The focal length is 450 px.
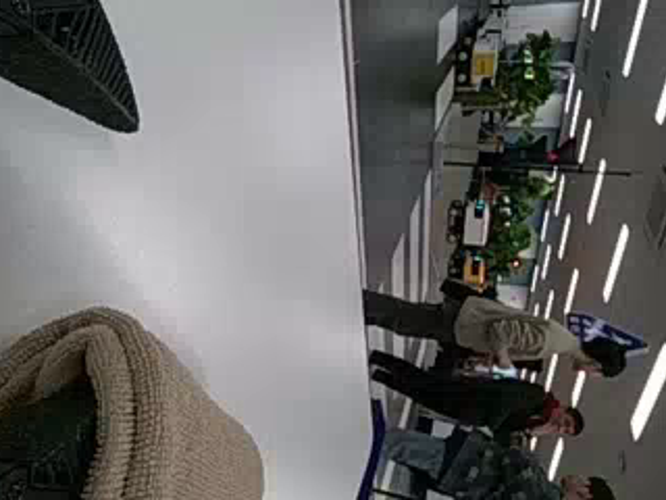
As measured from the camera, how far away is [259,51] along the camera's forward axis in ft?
1.06

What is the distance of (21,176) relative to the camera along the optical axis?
174 millimetres

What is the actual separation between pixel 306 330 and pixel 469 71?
8136 mm

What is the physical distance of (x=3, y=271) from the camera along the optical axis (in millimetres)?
172

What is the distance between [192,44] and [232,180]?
0.09 meters

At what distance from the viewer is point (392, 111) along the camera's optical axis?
13.366 feet

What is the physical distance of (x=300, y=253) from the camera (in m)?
0.44

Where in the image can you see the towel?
(180, 428)

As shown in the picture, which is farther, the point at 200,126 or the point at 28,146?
the point at 200,126

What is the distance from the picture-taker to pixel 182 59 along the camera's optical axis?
0.821 ft

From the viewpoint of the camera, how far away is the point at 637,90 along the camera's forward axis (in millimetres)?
5938

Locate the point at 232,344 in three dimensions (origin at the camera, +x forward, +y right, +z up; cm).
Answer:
(34.0, -7.7, -7.2)

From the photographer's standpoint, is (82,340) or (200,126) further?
(200,126)

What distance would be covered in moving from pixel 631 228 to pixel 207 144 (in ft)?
22.01

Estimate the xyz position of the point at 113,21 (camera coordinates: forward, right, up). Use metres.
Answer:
(0.204, -0.102, 0.106)

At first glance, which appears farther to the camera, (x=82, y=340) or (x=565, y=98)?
(x=565, y=98)

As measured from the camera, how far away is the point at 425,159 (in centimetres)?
567.8

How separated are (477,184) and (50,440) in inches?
317.38
